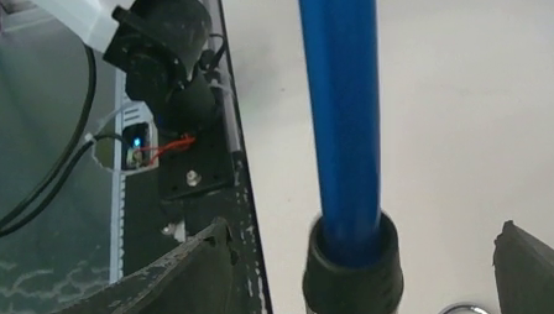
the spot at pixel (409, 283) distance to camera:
16.4 inches
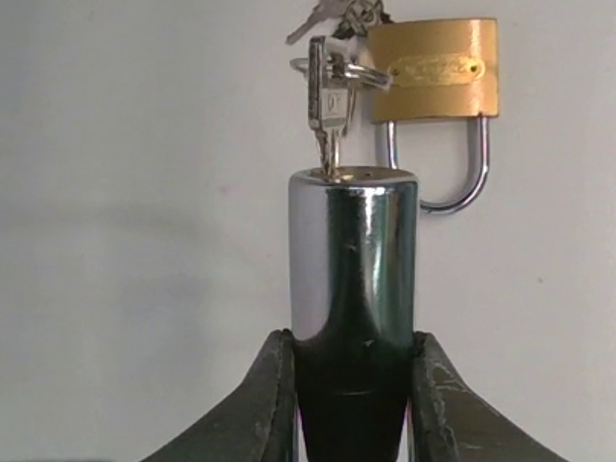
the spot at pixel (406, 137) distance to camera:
14.0 inches
